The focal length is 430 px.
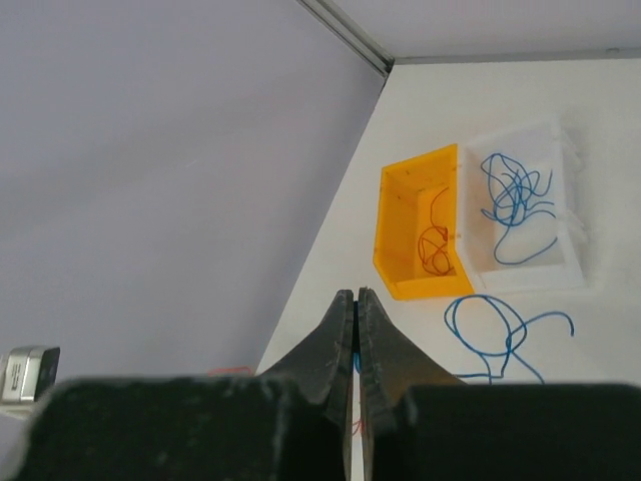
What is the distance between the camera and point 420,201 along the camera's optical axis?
2.051 ft

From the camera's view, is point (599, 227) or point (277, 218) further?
point (277, 218)

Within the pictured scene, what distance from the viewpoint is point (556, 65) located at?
0.534 m

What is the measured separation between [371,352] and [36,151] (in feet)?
2.063

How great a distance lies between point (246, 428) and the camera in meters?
0.031

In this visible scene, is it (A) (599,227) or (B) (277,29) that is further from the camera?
(B) (277,29)

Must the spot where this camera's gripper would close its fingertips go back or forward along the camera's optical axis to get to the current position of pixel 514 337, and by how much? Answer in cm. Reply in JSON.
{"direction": "forward", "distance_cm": 32.0}

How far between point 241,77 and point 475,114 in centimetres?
36.6

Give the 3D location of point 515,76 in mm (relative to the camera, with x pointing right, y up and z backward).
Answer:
(271, 228, -577)

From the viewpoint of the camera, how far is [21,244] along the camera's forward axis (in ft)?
1.960

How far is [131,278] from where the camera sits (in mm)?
686

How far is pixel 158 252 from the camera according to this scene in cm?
69.9

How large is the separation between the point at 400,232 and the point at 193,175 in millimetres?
337

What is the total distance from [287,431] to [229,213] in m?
0.735

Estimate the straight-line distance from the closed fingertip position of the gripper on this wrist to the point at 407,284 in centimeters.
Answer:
41.3

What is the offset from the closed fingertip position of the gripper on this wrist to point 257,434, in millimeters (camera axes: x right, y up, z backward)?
(-18, 5, 118)

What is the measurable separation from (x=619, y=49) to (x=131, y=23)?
61.8cm

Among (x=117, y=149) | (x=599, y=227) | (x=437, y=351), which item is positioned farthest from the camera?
(x=117, y=149)

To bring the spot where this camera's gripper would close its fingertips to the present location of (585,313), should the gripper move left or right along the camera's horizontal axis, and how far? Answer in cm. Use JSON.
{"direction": "right", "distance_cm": 26.1}

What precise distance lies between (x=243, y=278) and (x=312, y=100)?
34.2cm

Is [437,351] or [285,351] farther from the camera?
[285,351]

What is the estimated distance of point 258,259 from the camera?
0.805 m

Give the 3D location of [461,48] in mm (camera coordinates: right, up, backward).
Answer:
(219, 298, -654)

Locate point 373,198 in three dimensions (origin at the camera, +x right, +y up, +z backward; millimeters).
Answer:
(88, 68, -711)

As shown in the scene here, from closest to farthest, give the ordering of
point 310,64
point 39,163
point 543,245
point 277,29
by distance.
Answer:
point 543,245
point 39,163
point 277,29
point 310,64

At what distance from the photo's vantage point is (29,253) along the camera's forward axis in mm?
605

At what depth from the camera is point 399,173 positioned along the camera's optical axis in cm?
58.7
